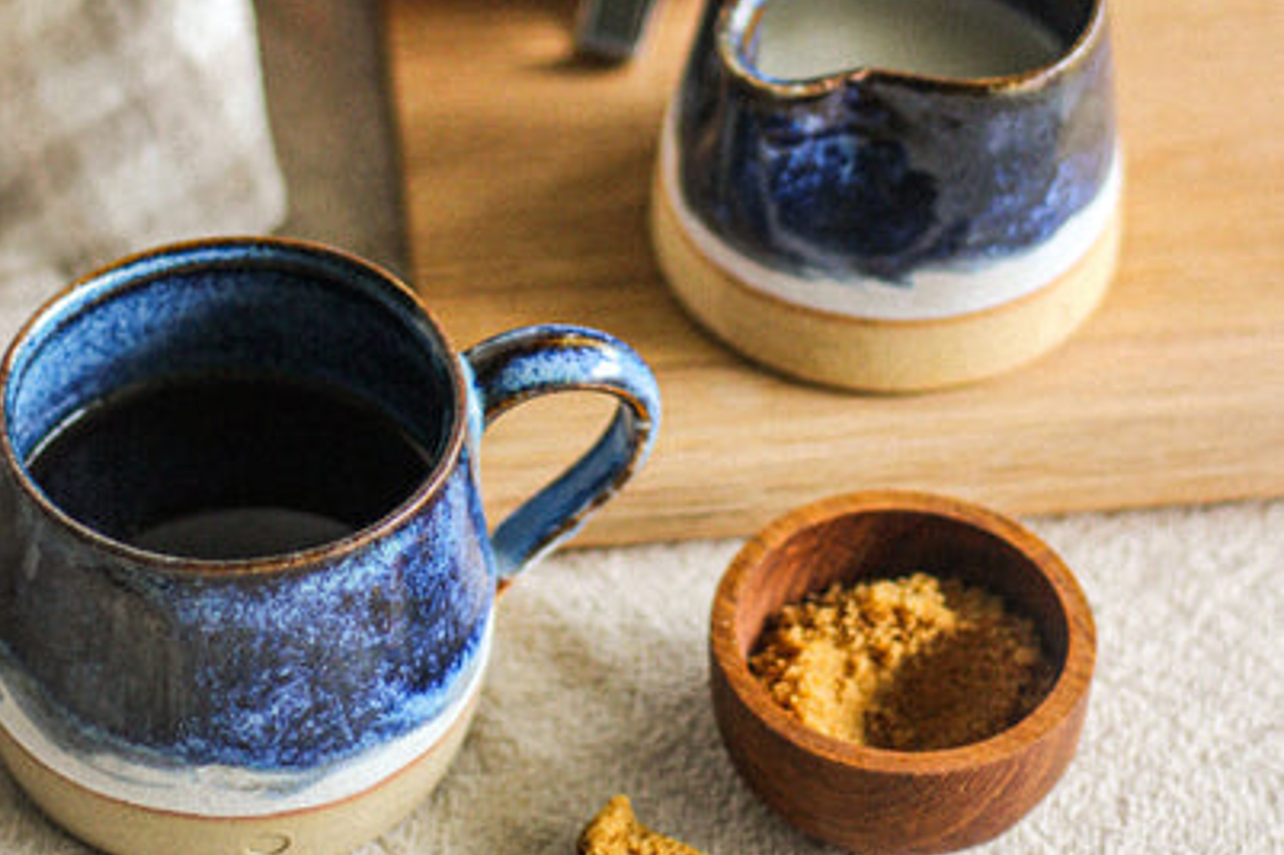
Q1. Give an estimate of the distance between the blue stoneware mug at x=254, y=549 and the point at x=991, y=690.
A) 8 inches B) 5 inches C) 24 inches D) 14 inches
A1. B) 5 inches

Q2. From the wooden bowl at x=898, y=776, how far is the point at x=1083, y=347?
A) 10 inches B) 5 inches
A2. B) 5 inches

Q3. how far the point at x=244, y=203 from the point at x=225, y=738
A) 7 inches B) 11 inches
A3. A) 7 inches

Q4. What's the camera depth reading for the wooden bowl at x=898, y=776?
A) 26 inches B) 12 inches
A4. A) 26 inches

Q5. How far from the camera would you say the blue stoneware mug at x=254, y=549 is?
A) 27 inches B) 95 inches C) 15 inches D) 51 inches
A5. A) 27 inches

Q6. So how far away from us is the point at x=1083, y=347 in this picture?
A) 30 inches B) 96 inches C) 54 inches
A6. A) 30 inches

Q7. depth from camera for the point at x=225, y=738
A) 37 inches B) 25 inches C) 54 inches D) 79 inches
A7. B) 25 inches

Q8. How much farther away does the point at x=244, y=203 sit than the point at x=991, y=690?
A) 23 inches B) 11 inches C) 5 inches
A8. C) 5 inches

